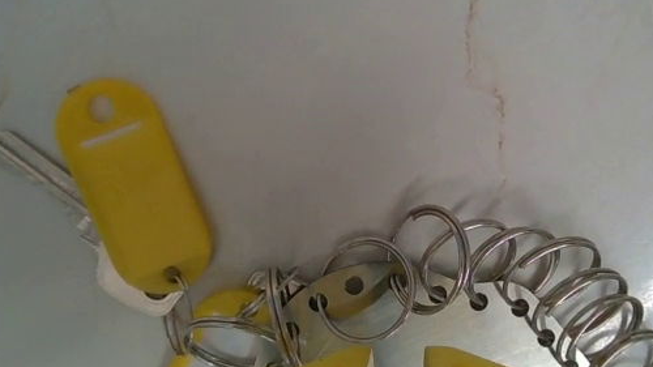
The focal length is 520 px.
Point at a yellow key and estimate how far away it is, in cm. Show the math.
Location: (116, 145)
Edges: (86, 206), (181, 164)
Apparent span = sqrt((181 - 86)^2 + (206 - 164)^2) = 104 px
Actual span ≈ 2.2 cm
Depth = focal length * actual span / apparent span = 520 * 2.2 / 104 = 11.0 cm
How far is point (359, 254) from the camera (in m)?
0.118
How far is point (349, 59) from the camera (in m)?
0.111
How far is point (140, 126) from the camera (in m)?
0.110
